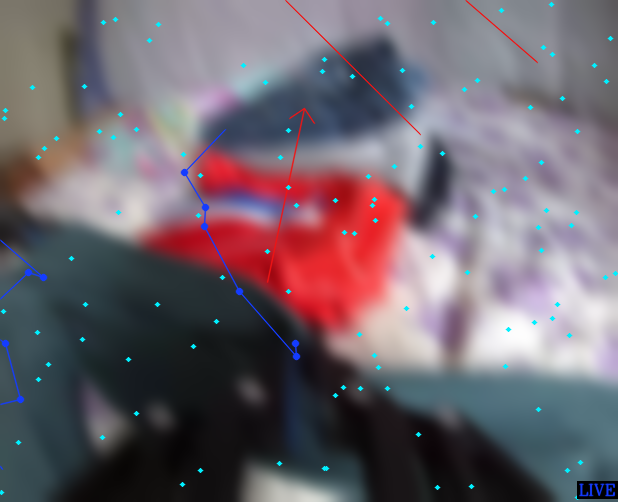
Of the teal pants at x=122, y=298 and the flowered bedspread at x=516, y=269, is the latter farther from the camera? yes
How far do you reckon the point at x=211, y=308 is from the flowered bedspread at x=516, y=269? roughly 235 mm
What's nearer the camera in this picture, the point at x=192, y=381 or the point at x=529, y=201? the point at x=192, y=381
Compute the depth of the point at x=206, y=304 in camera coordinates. roughly 121 mm
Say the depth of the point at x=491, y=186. roughly 340 mm
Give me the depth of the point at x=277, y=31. roughly 588 mm
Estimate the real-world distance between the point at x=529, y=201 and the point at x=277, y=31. roughly 679 mm
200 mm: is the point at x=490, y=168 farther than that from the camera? yes
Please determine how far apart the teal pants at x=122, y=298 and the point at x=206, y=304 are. roughly 58 mm
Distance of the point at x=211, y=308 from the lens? roughly 120 mm
